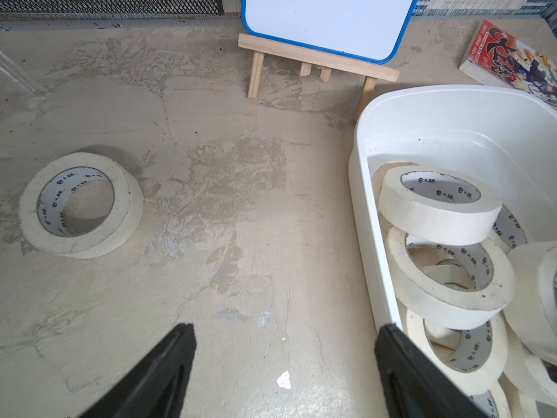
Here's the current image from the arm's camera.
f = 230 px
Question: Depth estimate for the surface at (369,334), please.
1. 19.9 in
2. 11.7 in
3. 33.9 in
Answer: 2

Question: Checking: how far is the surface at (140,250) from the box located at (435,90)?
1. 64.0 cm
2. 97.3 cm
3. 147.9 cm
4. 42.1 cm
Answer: 4

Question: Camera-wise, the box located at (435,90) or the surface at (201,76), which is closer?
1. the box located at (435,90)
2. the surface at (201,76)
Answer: 1

